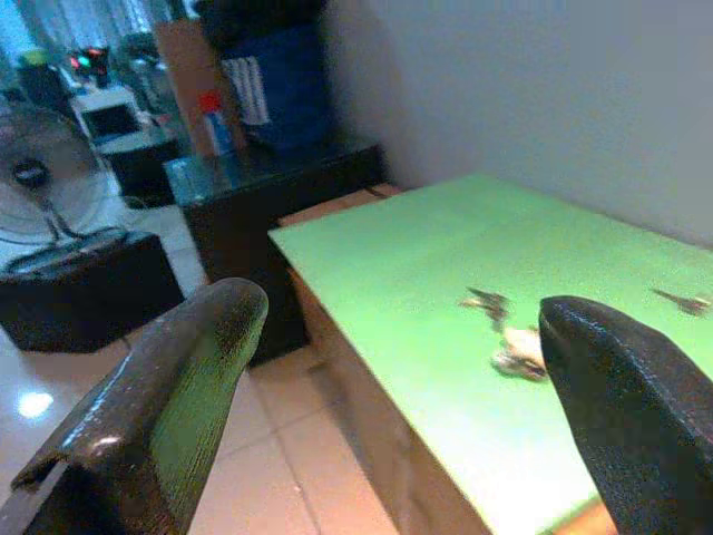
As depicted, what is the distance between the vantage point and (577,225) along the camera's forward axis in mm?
668

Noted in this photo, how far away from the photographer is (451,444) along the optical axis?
1.224 ft

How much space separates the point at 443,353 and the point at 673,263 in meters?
0.325

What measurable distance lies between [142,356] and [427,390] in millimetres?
384

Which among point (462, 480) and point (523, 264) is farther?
point (523, 264)

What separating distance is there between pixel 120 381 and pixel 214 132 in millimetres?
1354

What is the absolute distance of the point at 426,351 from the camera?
0.472m

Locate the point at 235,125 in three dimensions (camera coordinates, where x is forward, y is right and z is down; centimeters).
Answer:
(133.8, -36.9, -42.0)

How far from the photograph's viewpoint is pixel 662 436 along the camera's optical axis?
0.065 m

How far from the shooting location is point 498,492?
334 millimetres

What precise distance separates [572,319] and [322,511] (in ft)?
3.079

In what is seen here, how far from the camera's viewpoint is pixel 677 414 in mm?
62

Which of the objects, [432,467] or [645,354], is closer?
[645,354]

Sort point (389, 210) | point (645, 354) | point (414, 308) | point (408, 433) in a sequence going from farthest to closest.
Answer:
point (389, 210) > point (414, 308) > point (408, 433) > point (645, 354)

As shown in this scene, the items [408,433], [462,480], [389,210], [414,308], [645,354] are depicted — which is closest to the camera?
[645,354]

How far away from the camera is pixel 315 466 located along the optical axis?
3.236 ft

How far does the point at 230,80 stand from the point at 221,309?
134.5 centimetres

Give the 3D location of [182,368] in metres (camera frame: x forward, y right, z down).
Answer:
(0.069, -0.027, 0.015)

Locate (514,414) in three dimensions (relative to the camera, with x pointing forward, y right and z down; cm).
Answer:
(39.1, 13.2, 12.6)

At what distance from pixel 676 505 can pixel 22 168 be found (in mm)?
1681

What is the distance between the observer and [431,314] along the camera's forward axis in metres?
0.523

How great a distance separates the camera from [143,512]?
0.202 feet

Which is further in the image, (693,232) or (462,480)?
(693,232)
